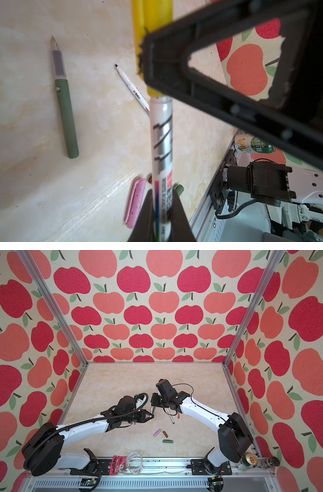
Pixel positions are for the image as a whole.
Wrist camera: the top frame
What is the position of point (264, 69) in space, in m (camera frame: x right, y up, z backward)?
(0.385, 0.183, -0.505)

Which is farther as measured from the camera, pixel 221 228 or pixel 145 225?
pixel 221 228

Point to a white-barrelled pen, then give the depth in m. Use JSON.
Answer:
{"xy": [161, 134], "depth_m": 0.058}

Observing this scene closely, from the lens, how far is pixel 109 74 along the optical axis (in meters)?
0.19

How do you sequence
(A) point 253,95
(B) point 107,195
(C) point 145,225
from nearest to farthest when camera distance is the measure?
(C) point 145,225 < (B) point 107,195 < (A) point 253,95

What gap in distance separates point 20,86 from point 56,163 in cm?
7.8

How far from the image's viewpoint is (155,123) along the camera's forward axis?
58 millimetres

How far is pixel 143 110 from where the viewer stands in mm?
229

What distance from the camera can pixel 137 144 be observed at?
213mm

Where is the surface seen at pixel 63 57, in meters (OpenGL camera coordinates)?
(-0.114, 0.070, -0.157)

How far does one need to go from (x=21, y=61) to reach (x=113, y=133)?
0.11 m

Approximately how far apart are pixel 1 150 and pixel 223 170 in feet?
1.43

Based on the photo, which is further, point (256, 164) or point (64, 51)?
point (256, 164)

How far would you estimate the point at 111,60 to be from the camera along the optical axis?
19.8cm

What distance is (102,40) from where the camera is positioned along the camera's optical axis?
0.19 meters

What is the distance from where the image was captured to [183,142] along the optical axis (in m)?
0.30

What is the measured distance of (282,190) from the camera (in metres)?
0.30

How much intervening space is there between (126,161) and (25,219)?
0.11 m
